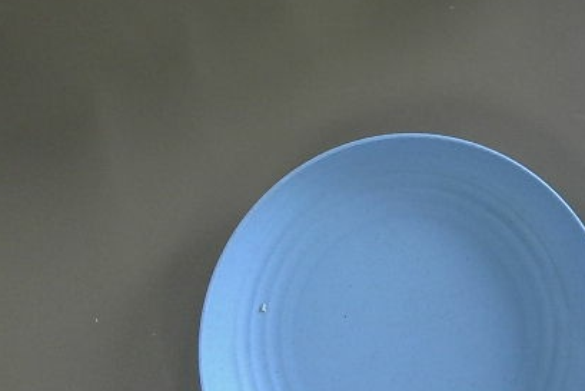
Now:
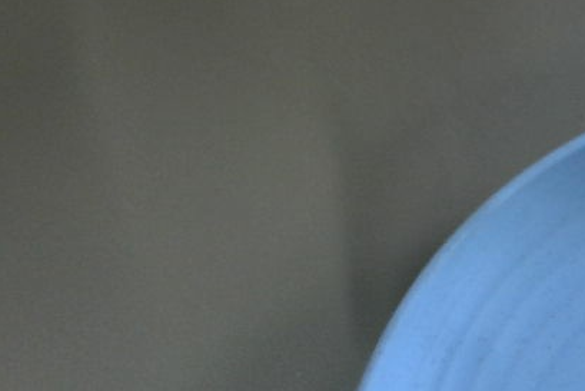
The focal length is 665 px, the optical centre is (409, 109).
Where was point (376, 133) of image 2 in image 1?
[240, 157]
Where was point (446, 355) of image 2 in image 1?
[264, 256]
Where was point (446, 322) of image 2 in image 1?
[263, 240]
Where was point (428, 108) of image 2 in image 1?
[265, 145]
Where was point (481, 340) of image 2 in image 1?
[281, 250]
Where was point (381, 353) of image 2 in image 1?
[231, 251]
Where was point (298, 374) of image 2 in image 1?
[199, 271]
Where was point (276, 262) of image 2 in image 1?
[190, 218]
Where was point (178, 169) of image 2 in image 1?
[143, 173]
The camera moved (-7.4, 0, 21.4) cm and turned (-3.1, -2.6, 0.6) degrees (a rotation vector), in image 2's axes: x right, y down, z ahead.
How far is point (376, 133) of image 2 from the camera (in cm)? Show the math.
Same point in image 1: (240, 157)
Lens distortion: small
With the camera's turn undone = (240, 157) rotated by (3.1, 2.6, -0.6) degrees = (272, 122)
Disparity in x = 272 - 376 = -104 px
Pixels from centre = 272 - 409 = -137 px
Depth = (focal length * move right - pixels from centre * move ahead) / disparity = (665 * (-7.4) - (-137) * 21.4) / (-104) = (-4921 - (-2931.8)) / (-104) = -1989.2 / (-104) = 19.1 cm
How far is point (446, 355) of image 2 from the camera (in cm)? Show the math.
Same point in image 1: (264, 256)
Lens distortion: small
With the camera's turn undone = (264, 256) rotated by (3.1, 2.6, -0.6) degrees = (298, 219)
Disparity in x = 298 - 446 = -148 px
Pixels from centre = 298 - 409 = -111 px
Depth = (focal length * move right - pixels from centre * move ahead) / disparity = (665 * (-7.4) - (-111) * 21.4) / (-148) = (-4921 - (-2375.4)) / (-148) = -2545.6 / (-148) = 17.2 cm
